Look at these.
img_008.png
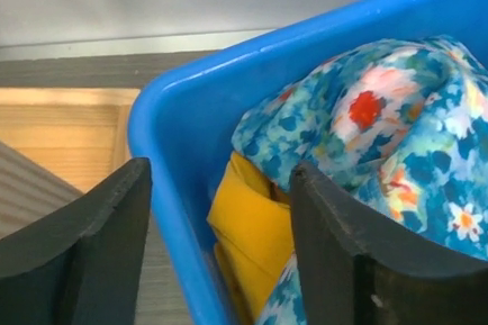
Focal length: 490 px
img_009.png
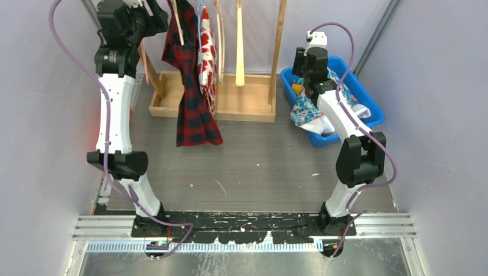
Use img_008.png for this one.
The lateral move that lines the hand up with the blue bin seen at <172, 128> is 0.033 meters to the left.
